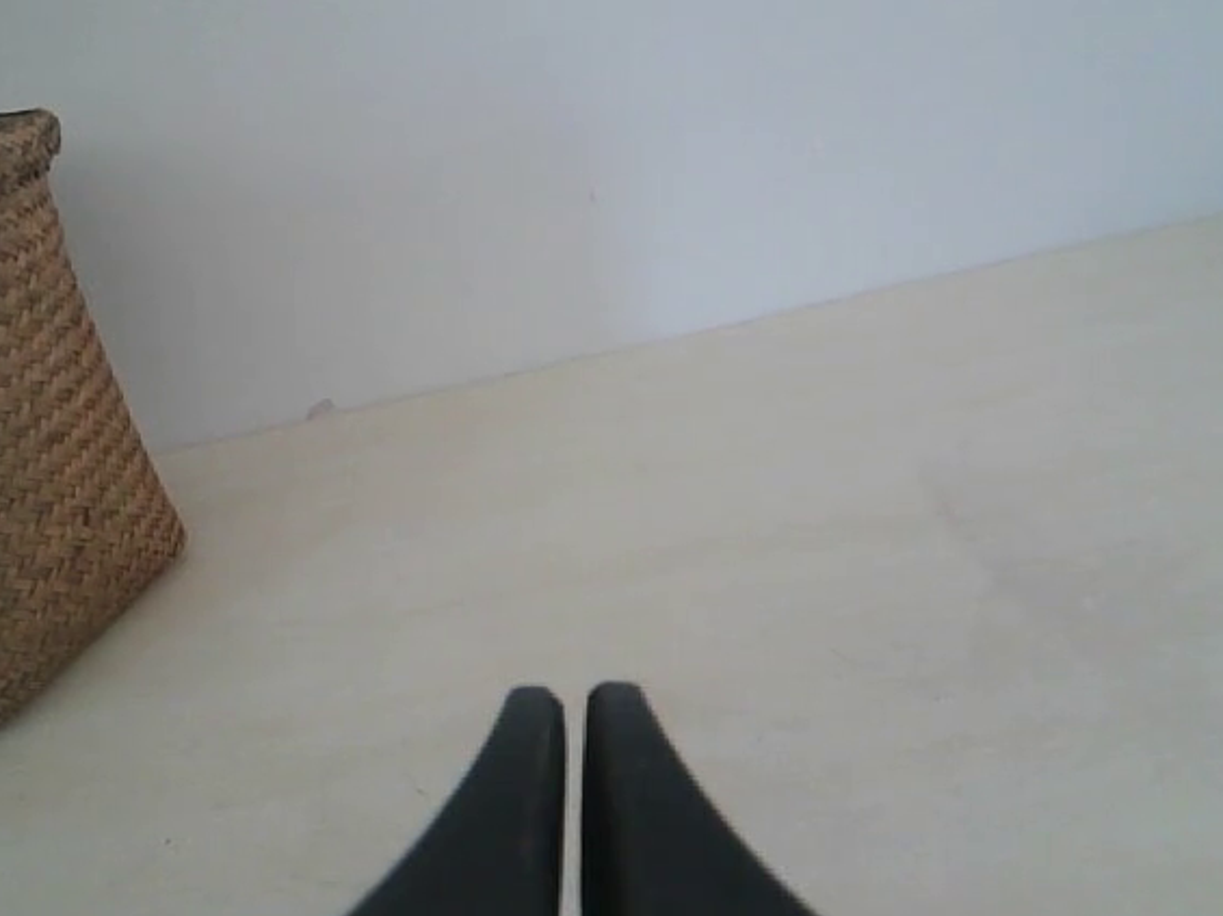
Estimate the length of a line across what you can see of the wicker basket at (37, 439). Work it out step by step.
Real span ≈ 27.8 cm
Edge pixels: (37, 111), (37, 696)
Apparent span = 696 - 111 = 585 px
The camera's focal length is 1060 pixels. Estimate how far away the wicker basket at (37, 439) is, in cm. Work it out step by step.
Distance = focal length · real span / apparent span = 1060 · 27.8 / 585 = 50.4 cm
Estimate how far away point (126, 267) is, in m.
0.671
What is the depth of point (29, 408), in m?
0.487
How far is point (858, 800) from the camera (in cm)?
34.5
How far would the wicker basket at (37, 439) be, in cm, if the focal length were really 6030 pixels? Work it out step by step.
Distance = focal length · real span / apparent span = 6030 · 27.8 / 585 = 286.6 cm
